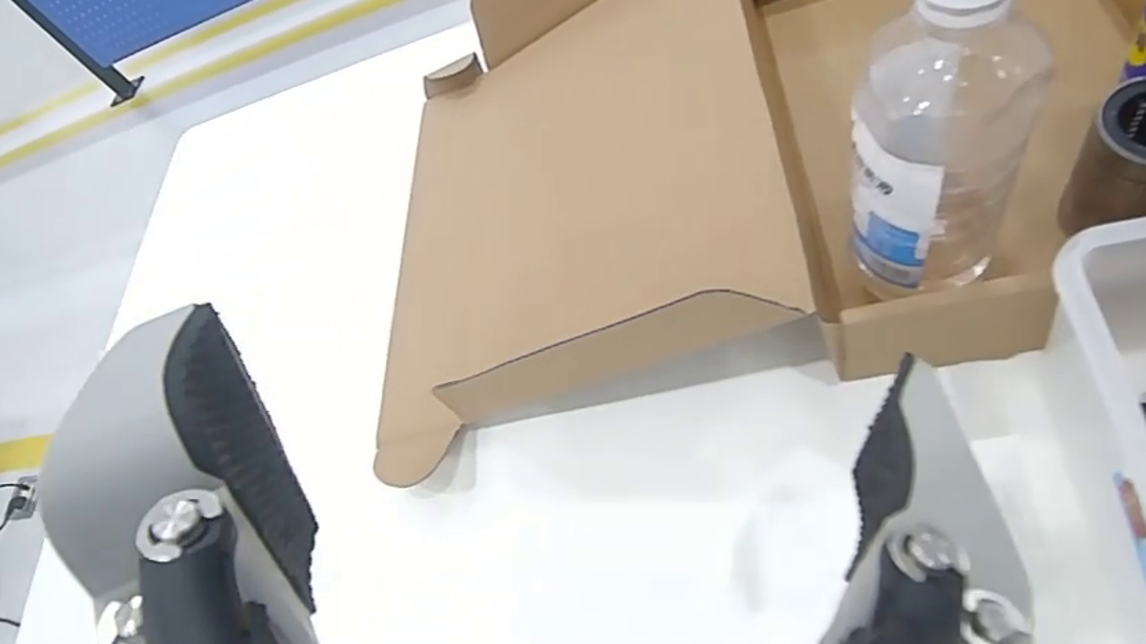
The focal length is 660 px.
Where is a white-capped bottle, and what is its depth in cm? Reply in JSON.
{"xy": [956, 83], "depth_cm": 22.1}
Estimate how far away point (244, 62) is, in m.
2.42
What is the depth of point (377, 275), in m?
0.49
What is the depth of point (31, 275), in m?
2.21
